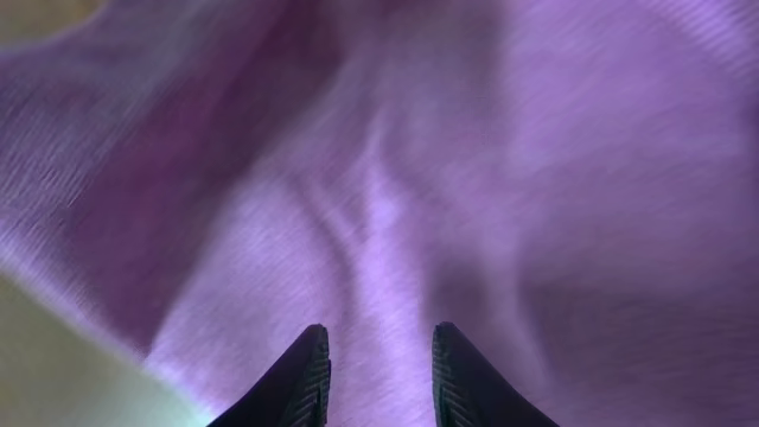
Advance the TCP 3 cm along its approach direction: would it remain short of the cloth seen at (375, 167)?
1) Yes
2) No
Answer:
1)
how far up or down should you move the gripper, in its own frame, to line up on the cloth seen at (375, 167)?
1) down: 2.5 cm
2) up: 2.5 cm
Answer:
2)
